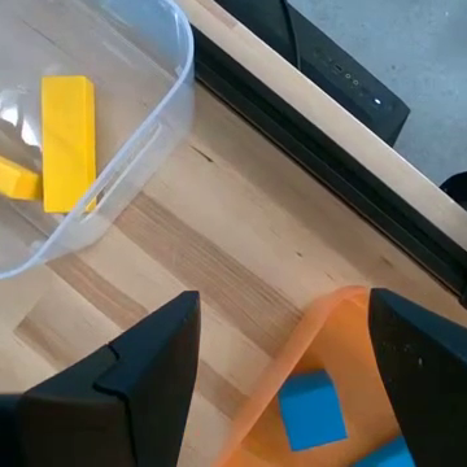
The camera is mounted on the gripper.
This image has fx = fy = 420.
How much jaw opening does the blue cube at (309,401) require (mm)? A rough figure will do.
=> Roughly 31 millimeters.
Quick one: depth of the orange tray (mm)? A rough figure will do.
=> 251 millimeters.
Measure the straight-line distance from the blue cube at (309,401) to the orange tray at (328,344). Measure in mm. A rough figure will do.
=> Best guess: 41 millimeters.
